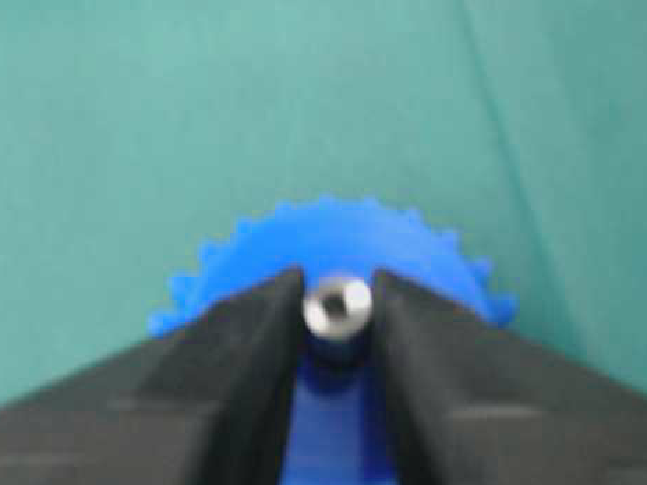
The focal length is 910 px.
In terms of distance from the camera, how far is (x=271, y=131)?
0.242 m

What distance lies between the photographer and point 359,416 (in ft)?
0.520

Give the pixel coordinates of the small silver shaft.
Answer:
[338,307]

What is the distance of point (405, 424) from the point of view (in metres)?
0.124

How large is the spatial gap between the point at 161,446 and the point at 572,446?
3.8cm

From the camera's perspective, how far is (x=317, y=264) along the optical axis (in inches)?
7.00

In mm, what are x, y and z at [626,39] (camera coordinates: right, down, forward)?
(86, -58, 257)

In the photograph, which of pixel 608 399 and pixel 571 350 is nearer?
pixel 608 399

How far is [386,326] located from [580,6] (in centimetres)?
16.1

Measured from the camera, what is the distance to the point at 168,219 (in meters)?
0.229

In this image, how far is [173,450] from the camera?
3.29 inches

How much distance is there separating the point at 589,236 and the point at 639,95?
0.158ft

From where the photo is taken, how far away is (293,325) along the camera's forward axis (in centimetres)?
14.6

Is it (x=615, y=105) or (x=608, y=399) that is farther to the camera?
(x=615, y=105)

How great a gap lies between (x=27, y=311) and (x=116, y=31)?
8.8 cm

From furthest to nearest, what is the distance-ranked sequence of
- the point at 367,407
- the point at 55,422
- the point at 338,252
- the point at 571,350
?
the point at 571,350 → the point at 338,252 → the point at 367,407 → the point at 55,422

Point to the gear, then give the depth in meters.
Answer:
(342,248), 0.179 meters

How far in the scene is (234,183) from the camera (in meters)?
0.234

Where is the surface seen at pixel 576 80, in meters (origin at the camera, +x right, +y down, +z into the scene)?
(0.070, -0.045, 0.250)
